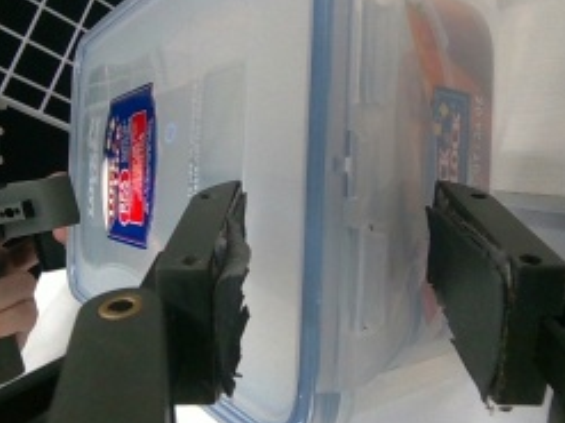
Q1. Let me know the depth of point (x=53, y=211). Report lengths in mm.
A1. 221 millimeters

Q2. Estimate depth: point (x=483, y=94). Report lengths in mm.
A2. 115 millimeters

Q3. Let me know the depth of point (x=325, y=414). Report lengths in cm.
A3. 8.5 centimeters

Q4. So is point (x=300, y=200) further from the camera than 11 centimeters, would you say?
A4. no

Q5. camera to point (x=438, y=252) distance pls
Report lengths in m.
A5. 0.089 meters

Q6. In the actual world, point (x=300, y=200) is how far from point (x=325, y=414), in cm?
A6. 3.7 centimeters

